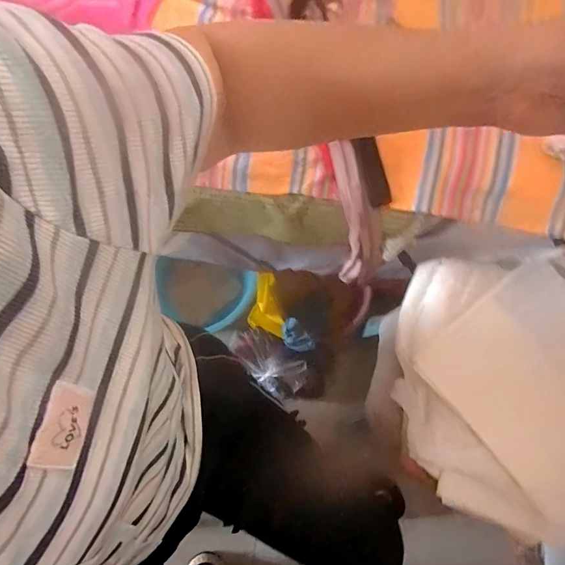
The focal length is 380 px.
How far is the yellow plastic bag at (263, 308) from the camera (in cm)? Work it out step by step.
Edges: (274, 273), (262, 330)
Real size ≈ 13.3 cm
Apparent size = √((274 - 262)² + (330 - 273)²) = 58 px
Distance from the camera = focal length × real size / apparent size = 380 × 13.3 / 58 = 87.1 cm
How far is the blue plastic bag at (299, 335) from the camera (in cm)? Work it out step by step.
Edges: (285, 320), (314, 349)
Real size ≈ 9.3 cm
Apparent size = √((314 - 285)² + (349 - 320)²) = 41 px
Distance from the camera = focal length × real size / apparent size = 380 × 9.3 / 41 = 86.2 cm
